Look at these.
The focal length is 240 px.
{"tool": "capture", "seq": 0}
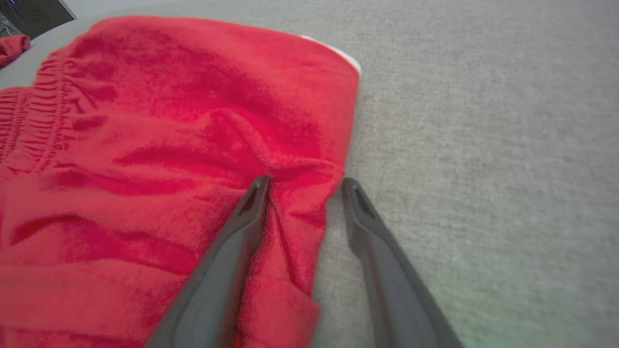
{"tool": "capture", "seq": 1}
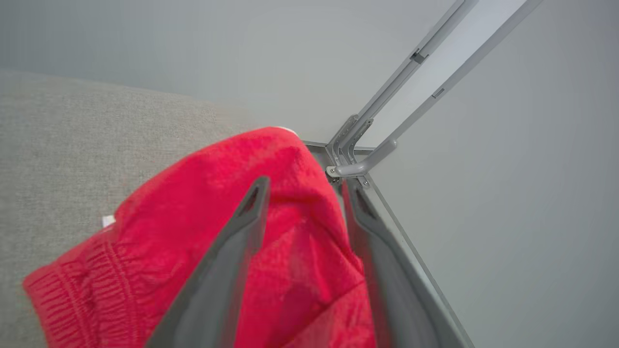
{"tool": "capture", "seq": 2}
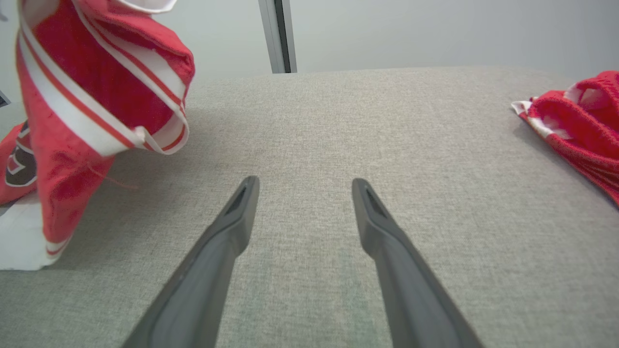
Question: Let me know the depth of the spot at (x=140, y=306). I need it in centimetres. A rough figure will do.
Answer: approximately 13 cm

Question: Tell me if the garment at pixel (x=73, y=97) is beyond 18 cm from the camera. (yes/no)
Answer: no

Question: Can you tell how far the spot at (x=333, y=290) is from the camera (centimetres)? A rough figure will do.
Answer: approximately 12 cm

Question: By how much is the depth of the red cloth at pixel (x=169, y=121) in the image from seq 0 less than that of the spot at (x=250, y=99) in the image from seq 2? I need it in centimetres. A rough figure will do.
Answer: 18 cm

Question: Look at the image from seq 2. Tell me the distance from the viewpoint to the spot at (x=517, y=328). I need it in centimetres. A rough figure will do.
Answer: approximately 10 cm

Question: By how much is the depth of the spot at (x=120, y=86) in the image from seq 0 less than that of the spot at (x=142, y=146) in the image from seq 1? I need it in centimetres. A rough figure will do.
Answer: 11 cm

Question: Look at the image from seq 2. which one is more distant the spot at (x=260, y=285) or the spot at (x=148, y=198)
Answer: the spot at (x=148, y=198)

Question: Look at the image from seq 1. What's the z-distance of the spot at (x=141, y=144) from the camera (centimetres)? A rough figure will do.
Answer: approximately 22 cm

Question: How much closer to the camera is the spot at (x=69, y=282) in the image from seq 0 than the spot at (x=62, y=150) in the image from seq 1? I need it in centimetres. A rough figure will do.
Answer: 10 cm

